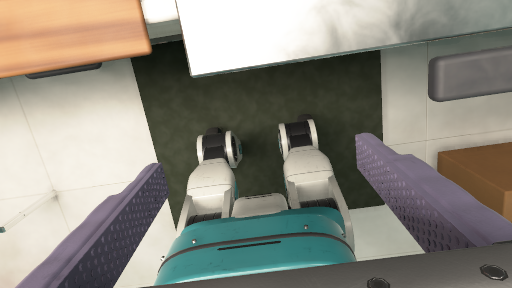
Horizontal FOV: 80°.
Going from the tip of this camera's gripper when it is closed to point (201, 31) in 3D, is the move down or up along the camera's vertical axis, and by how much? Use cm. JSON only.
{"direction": "up", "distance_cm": 16.1}

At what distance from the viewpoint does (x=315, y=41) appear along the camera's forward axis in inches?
15.91

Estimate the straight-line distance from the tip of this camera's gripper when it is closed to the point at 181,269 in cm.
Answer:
24.1

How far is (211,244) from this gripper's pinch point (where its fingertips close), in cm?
24.5

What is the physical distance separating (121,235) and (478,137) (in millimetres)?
1673

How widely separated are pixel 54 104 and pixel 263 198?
1204mm

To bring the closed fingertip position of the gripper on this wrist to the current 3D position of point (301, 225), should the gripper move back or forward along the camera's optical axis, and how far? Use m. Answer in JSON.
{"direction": "forward", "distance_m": 0.220}

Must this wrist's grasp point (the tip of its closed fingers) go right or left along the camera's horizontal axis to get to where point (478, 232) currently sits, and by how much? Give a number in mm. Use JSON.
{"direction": "right", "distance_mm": 65}

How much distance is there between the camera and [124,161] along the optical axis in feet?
4.811

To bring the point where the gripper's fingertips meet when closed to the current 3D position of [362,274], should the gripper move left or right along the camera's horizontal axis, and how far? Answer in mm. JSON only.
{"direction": "right", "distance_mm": 22}

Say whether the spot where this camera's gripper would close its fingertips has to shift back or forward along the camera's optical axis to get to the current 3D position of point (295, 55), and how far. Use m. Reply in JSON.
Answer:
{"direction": "forward", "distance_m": 0.202}

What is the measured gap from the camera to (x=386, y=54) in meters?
1.308

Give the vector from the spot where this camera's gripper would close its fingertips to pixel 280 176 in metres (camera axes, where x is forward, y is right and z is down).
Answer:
(1.258, 0.114, 0.140)

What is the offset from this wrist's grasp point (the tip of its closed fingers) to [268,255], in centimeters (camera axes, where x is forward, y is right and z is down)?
(16.7, 1.3, 12.1)

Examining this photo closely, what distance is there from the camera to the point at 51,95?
1.374 m

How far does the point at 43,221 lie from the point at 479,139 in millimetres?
2156

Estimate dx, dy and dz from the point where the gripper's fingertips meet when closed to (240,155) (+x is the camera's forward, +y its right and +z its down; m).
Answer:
(0.910, -0.059, 0.028)

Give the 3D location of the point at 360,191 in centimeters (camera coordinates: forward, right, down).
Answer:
(148.5, 50.3, 22.9)

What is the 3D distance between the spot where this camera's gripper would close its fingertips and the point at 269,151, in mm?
1222

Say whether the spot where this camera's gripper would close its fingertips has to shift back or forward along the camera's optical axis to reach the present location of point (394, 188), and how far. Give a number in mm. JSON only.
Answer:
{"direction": "back", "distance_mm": 63}
